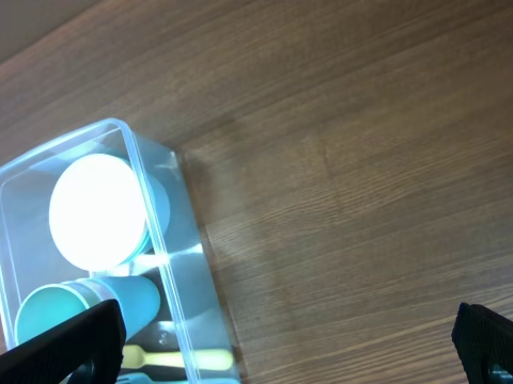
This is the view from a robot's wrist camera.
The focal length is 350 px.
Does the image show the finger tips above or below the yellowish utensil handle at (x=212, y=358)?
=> In the image, the finger tips are above the yellowish utensil handle at (x=212, y=358).
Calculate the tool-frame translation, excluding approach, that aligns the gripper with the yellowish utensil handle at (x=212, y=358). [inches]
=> You'd move 3.3 inches left and 8.5 inches down.
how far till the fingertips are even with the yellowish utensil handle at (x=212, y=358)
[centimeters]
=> 16.4 centimeters forward.
